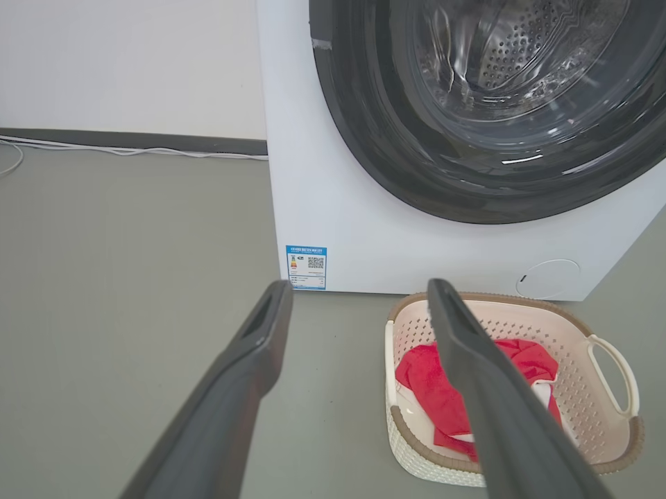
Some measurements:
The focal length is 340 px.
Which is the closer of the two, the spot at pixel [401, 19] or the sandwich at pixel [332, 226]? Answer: I can't find the sandwich in this picture.
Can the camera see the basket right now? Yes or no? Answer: Yes.
